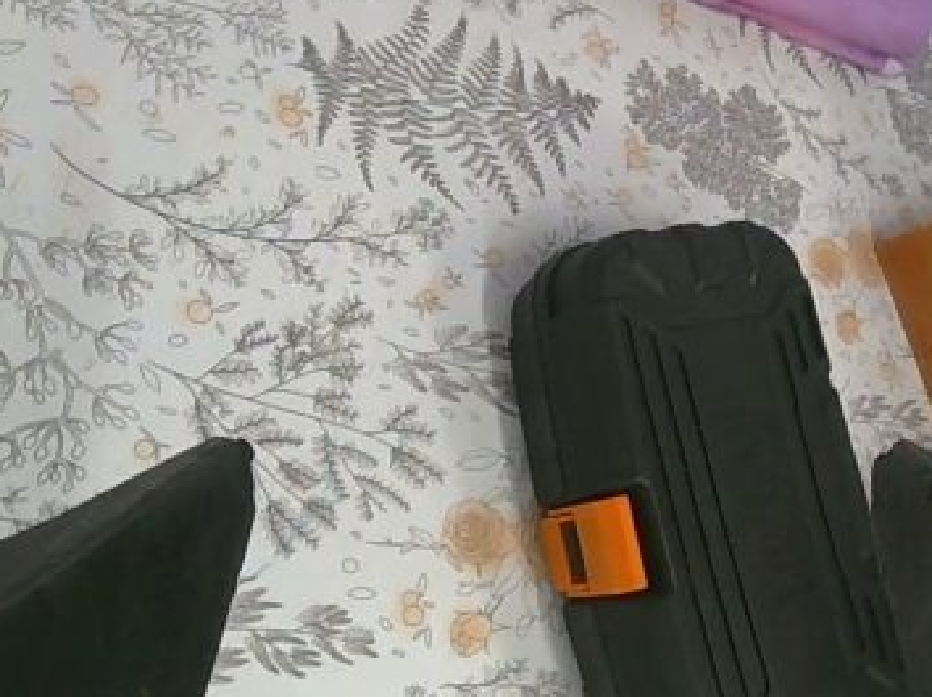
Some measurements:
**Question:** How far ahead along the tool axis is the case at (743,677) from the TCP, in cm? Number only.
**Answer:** 7.0

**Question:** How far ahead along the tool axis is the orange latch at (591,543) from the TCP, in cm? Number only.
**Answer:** 11.2

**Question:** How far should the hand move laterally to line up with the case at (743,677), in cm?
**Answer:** right 6.6

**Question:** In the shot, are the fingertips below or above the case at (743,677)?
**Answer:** above

